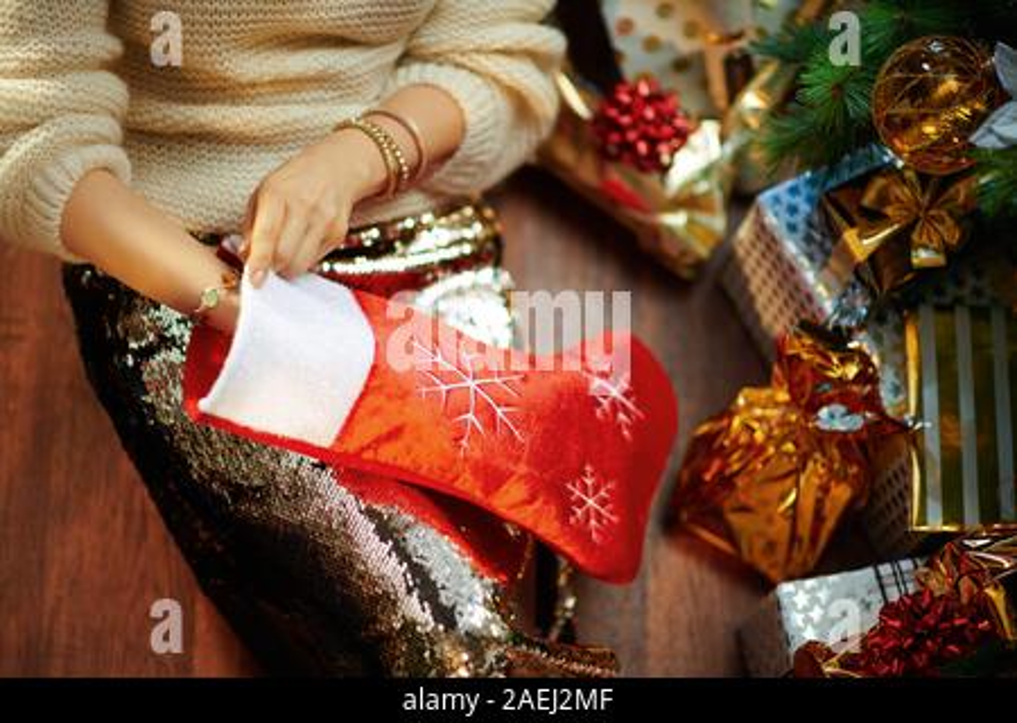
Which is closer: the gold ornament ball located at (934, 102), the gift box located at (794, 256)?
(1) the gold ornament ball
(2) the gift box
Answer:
(1) the gold ornament ball
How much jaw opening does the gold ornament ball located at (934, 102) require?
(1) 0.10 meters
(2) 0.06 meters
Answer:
(1) 0.10 meters
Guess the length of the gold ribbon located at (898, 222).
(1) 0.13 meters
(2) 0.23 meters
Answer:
(1) 0.13 meters
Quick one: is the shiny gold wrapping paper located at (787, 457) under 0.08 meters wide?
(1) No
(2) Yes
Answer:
(1) No
